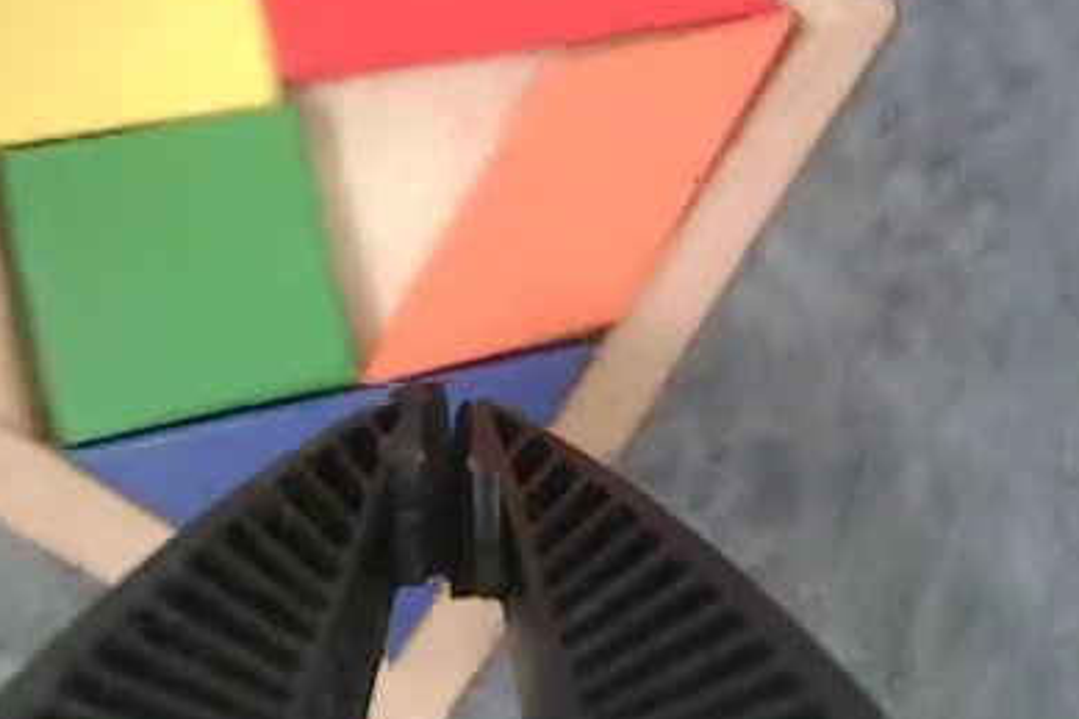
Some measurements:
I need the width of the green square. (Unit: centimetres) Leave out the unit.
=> 3.7
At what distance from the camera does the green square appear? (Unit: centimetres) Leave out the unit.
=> 15.3
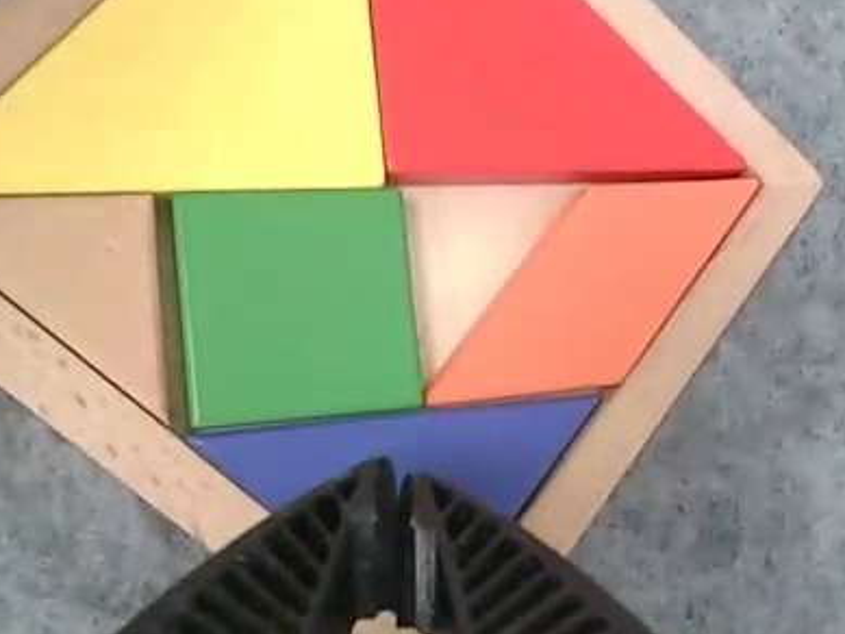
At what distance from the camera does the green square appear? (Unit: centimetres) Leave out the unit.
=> 15.2
